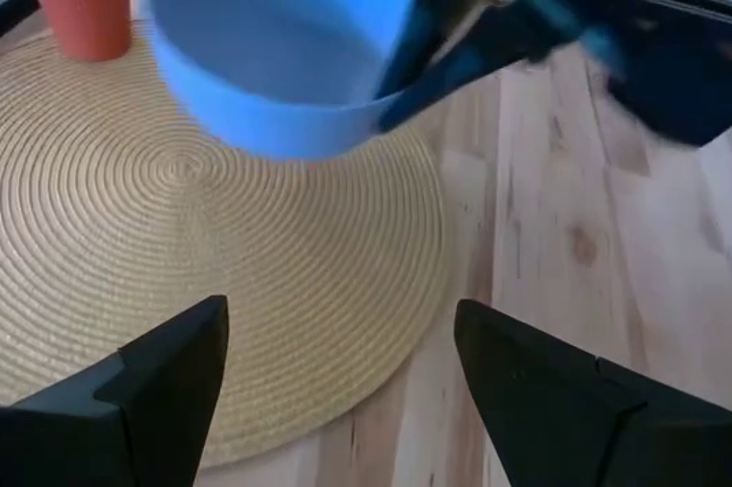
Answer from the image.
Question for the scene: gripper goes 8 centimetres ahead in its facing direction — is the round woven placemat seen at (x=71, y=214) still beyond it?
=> yes
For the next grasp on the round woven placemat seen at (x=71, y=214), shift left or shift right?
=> left
